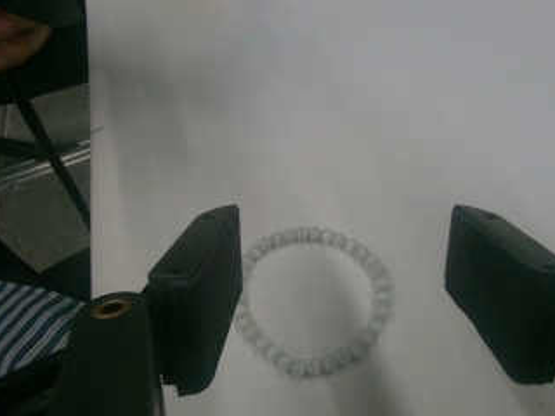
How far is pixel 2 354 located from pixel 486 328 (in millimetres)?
256

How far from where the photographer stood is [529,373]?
0.228 ft

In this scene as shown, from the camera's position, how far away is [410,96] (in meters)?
0.21

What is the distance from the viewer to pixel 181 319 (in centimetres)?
7.0

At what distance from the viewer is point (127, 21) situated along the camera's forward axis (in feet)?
0.99

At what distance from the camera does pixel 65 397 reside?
51 millimetres

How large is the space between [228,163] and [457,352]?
139 millimetres

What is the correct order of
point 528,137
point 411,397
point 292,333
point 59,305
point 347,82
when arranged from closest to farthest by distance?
point 411,397 → point 292,333 → point 528,137 → point 347,82 → point 59,305

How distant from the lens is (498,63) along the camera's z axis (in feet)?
0.68

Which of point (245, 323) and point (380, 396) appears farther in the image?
point (245, 323)

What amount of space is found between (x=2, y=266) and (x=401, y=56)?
344mm

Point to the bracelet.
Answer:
(311, 302)

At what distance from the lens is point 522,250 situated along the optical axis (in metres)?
0.07

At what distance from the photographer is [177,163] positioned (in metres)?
0.21

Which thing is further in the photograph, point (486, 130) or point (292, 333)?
point (486, 130)

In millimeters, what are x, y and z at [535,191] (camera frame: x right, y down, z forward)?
(116, -7, 161)

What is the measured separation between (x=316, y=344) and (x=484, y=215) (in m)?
0.08

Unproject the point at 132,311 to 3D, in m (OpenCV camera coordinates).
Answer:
(-0.025, 0.018, 0.066)
